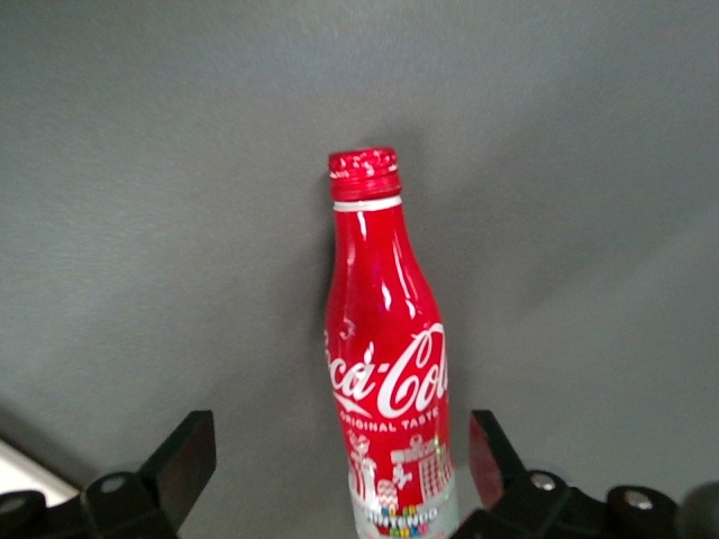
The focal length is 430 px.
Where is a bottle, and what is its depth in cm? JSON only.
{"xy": [385, 356], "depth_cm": 15.8}
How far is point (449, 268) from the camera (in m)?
0.21
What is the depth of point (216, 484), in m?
0.22
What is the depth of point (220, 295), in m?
0.20
